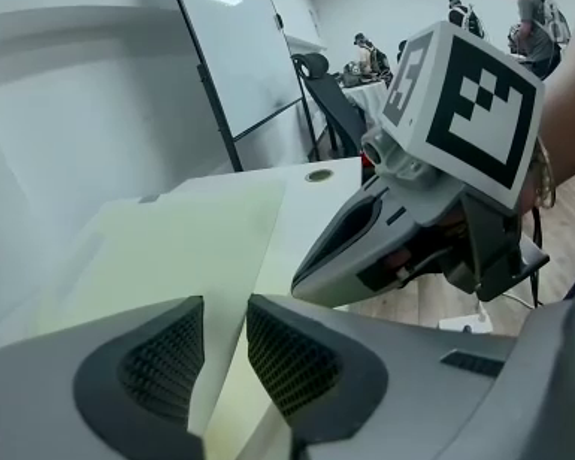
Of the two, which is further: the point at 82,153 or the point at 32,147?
the point at 82,153

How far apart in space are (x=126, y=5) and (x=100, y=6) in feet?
0.353

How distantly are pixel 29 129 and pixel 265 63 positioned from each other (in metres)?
1.181

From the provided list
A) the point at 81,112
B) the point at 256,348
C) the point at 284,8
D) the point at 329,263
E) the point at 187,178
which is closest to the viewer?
the point at 256,348

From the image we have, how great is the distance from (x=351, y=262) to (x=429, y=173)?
0.065m

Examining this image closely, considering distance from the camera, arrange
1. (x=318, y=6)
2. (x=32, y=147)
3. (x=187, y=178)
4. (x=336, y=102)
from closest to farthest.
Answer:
1. (x=32, y=147)
2. (x=187, y=178)
3. (x=336, y=102)
4. (x=318, y=6)

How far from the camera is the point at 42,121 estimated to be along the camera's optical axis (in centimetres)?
35.4

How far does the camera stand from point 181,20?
2.319 feet

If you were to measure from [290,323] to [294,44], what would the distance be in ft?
10.106

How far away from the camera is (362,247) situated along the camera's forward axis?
0.143 m

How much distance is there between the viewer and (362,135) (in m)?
1.249

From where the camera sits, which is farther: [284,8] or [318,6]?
[318,6]

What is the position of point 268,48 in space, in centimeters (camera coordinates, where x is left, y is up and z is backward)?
(5.5, 108.4, -110.0)

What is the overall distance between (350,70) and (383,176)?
2556 mm

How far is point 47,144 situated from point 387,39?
16.790 ft

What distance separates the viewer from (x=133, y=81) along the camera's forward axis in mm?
620

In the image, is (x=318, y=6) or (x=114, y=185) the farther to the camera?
(x=318, y=6)

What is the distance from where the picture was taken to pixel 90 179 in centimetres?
53.7

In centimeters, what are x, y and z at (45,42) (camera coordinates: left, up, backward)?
(72.5, 57.8, -27.6)

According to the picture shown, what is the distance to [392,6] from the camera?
294.6cm

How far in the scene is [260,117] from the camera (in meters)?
1.012

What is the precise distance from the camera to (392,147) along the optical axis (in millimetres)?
142

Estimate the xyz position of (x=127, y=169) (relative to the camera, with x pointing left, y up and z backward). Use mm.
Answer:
(581, 211, -665)
